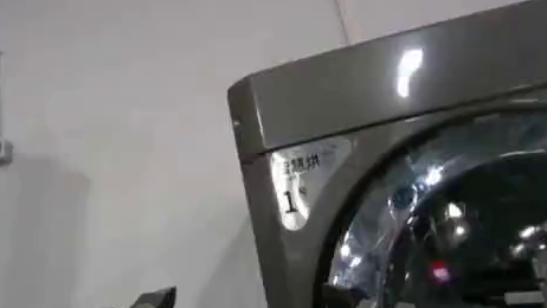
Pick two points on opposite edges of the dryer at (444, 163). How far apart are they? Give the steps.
True size ≈ 35.0 cm
Endpoints: (411, 31), (472, 269)
Apparent size = √((472 − 411)² + (269 − 31)²) = 246 px
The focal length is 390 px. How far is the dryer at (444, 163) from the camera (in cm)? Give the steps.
Depth = focal length × true size ÷ apparent size = 390 × 35.0 ÷ 246 = 55.5 cm
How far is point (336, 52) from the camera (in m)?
0.581
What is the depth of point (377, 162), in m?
0.540
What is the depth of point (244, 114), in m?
0.600
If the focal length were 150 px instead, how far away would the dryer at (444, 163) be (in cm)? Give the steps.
Depth = focal length × true size ÷ apparent size = 150 × 35.0 ÷ 246 = 21.3 cm
